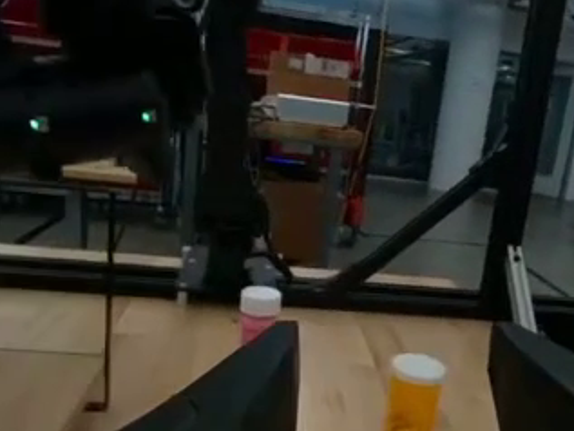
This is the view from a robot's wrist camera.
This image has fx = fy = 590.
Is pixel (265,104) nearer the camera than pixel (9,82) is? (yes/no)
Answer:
no
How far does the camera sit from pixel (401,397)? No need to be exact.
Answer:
0.46 metres
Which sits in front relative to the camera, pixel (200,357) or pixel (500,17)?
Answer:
pixel (200,357)
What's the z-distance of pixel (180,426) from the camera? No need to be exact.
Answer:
0.07 metres
